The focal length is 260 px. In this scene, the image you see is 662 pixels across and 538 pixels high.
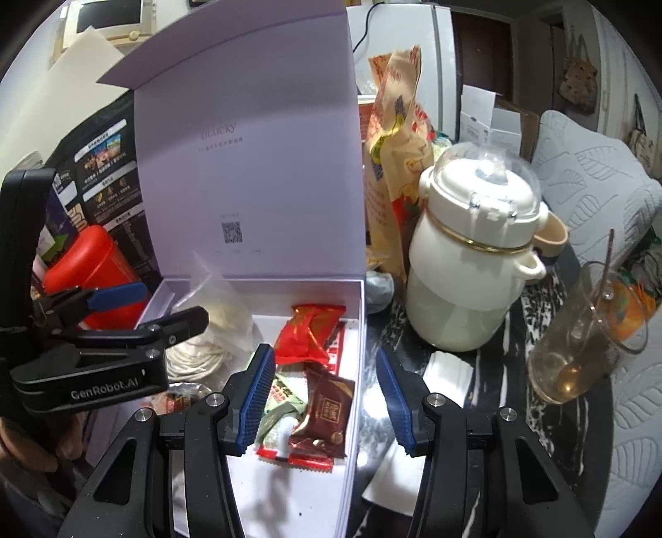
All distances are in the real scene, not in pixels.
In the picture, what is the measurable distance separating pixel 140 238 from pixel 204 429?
0.273 metres

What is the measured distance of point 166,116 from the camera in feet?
0.539

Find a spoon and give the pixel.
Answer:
[608,265]

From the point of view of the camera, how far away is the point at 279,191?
18.4 cm

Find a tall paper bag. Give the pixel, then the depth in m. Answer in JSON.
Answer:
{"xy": [393, 165], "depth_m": 0.157}

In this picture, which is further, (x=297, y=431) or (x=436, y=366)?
(x=436, y=366)

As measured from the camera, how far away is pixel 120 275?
0.200m

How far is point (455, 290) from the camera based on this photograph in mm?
150

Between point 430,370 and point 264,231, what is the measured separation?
174mm

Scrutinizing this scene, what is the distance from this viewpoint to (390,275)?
21.7 centimetres

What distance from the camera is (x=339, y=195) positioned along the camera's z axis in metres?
0.178

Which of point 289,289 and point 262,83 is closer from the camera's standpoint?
point 262,83

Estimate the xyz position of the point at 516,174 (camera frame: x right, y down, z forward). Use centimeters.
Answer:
(11.9, -6.7, 11.5)

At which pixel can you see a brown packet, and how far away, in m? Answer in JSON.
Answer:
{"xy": [327, 409], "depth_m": 0.168}

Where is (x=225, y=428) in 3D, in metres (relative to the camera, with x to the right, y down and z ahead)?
(-0.031, 0.046, 0.066)

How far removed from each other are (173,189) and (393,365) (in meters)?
0.230

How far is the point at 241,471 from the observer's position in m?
0.156

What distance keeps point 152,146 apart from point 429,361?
32.1 cm

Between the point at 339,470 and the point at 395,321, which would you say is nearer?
the point at 339,470

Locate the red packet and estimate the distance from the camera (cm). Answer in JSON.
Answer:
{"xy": [310, 331], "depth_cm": 19.7}

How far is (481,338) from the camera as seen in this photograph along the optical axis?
0.179 meters
